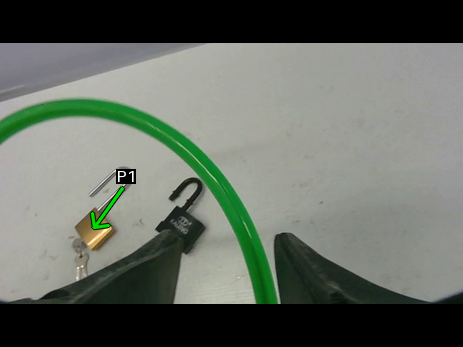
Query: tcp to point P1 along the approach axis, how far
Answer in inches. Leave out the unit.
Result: 7.6
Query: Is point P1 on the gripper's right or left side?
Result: left
